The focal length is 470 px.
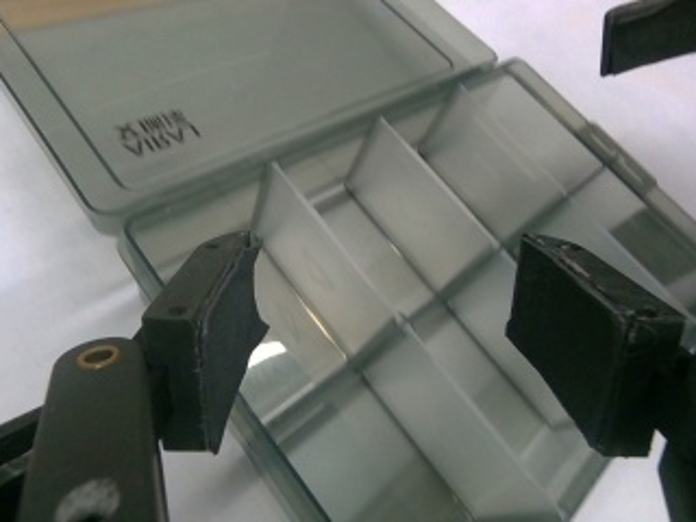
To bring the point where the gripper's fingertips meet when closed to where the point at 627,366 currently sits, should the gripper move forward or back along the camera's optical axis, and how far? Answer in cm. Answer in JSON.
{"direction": "back", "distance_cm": 5.3}

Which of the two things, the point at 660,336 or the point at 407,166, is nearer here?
the point at 660,336

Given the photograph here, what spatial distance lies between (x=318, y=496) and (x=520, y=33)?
0.305 metres

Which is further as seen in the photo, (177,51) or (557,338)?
(177,51)

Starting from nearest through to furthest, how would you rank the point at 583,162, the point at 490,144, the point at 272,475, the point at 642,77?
1. the point at 272,475
2. the point at 490,144
3. the point at 583,162
4. the point at 642,77

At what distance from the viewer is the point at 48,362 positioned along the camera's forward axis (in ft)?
0.452

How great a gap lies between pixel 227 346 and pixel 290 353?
86mm

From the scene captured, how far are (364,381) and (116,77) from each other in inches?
6.34

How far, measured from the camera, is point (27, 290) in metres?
0.145

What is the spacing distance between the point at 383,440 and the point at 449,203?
83 millimetres

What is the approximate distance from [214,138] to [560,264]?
15.9 cm

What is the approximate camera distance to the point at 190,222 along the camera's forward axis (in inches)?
6.76

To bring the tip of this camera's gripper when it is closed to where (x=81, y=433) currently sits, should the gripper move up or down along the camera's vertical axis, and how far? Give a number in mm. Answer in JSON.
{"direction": "down", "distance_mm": 17}

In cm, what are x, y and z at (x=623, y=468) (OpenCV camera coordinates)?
(10.4, 7.9, 18.0)

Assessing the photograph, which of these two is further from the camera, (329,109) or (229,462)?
(329,109)

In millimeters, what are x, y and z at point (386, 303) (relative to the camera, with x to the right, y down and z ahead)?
(11, 12, 133)

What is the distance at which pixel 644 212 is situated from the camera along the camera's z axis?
0.210 metres

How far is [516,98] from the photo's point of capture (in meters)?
0.226

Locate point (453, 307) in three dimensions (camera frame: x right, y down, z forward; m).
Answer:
(0.041, 0.018, 0.187)

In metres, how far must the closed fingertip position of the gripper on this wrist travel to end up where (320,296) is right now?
0.053

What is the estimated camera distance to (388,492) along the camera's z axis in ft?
0.491

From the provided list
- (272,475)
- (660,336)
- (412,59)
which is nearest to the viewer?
(660,336)

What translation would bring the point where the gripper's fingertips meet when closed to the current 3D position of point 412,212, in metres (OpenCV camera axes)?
(0.017, -0.021, 0.068)

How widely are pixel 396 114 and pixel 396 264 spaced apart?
6.1 cm

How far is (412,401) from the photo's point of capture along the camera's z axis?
0.484ft

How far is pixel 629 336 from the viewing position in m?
0.058

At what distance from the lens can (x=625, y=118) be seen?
300 millimetres
